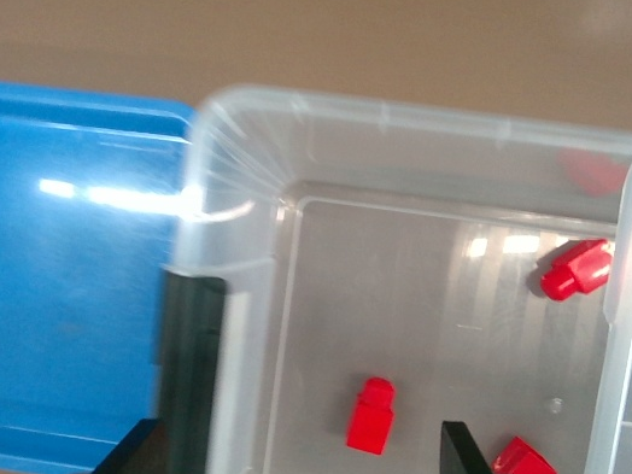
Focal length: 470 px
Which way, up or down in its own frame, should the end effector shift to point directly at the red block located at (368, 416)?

down

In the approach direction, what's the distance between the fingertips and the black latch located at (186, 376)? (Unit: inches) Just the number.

3.0

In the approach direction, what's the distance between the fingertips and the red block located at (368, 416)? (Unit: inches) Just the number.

8.2

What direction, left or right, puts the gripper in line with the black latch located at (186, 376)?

left

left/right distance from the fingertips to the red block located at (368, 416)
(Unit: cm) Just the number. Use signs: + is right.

+4.0

